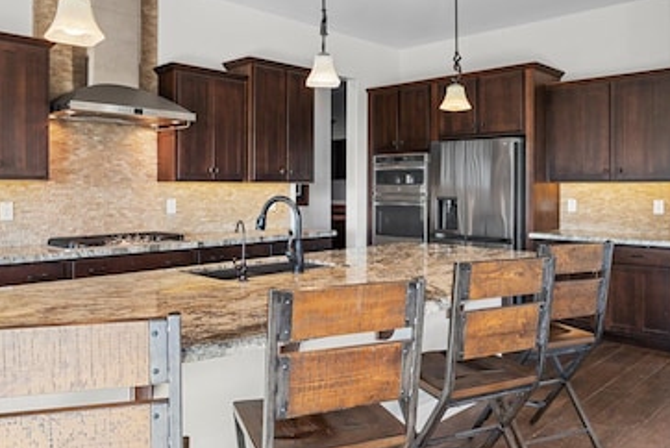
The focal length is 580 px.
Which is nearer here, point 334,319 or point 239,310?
point 334,319

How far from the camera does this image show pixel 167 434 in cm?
122

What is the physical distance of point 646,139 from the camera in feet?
15.3

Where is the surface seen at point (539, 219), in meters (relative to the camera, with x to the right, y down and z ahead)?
(1.84, -0.05, 5.16)

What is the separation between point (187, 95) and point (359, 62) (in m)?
2.41

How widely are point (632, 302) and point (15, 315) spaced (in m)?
4.36

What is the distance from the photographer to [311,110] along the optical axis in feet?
17.3

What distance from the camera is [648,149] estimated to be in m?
4.66

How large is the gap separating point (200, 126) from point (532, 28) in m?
3.41

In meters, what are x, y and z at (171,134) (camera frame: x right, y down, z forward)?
(-1.28, -0.71, 4.54)

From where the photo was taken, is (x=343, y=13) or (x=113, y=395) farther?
(x=343, y=13)

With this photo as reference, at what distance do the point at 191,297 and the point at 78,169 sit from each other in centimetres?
272

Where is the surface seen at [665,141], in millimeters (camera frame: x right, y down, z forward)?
(2662, -668, 4553)

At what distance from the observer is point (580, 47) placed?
5.30m

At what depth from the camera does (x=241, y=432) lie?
1.87m

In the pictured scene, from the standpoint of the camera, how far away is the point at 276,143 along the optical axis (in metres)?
5.06

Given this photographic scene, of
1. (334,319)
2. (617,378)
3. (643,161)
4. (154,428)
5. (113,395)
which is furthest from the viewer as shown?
(643,161)

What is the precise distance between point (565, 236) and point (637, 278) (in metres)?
0.66

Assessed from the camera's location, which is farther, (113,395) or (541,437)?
(541,437)

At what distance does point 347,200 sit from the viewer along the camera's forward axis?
6.48m

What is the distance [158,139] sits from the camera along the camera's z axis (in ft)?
15.5

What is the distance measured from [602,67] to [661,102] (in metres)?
0.79

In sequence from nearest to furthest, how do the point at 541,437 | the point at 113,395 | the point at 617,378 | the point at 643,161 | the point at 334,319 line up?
1. the point at 334,319
2. the point at 113,395
3. the point at 541,437
4. the point at 617,378
5. the point at 643,161
